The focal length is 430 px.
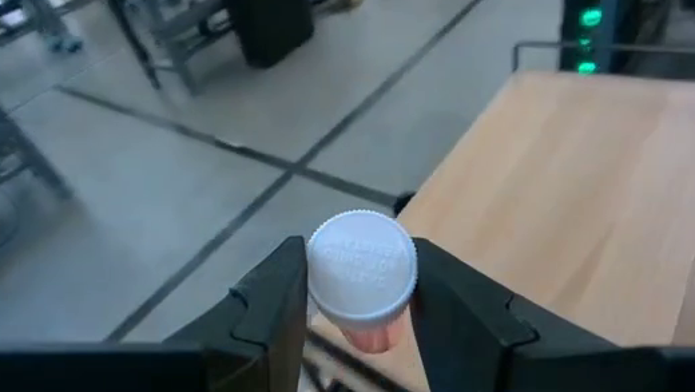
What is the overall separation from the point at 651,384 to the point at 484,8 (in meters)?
3.241

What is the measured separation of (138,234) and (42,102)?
272.5 centimetres

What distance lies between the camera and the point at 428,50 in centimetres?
268.8

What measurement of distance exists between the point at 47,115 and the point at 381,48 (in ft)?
9.600

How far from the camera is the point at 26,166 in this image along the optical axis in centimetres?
253.4

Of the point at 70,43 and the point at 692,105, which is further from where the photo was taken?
the point at 70,43

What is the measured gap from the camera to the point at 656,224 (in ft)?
0.998

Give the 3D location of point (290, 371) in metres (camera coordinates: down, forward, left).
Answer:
(0.030, 0.075, 0.010)

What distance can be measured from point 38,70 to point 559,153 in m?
5.198

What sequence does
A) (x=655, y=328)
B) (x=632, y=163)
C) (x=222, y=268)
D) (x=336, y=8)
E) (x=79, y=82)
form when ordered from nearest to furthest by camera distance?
1. (x=655, y=328)
2. (x=632, y=163)
3. (x=222, y=268)
4. (x=336, y=8)
5. (x=79, y=82)

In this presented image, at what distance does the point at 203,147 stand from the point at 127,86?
5.339 feet

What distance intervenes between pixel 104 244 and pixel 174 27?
161.2 cm

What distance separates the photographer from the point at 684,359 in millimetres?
37

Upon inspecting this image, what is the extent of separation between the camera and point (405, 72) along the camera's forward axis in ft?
8.359

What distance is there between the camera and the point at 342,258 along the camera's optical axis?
0.094 metres

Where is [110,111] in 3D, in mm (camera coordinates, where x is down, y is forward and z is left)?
(-670, 3320, 1892)

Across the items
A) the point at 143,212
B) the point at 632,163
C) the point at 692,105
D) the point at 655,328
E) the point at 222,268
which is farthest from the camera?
the point at 143,212

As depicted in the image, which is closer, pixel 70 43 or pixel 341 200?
pixel 341 200

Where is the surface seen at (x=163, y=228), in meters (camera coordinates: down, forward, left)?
(0.156, 2.059, 0.894)

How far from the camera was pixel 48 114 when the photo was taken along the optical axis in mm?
3593

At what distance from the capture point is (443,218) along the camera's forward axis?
35.4 cm

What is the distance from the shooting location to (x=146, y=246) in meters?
1.992
